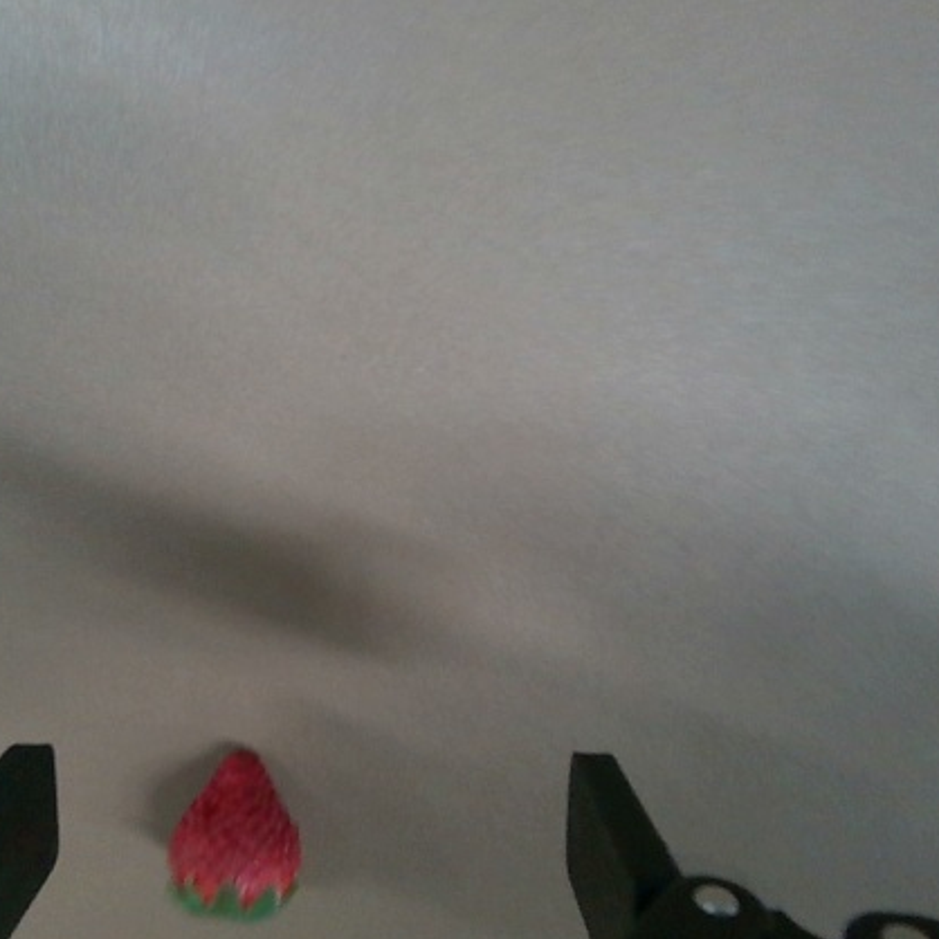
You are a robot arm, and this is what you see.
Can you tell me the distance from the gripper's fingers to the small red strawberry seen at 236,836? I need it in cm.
5.6cm.
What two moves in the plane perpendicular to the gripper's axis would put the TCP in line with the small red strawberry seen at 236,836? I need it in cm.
Left: 2.1cm, down: 2.9cm.
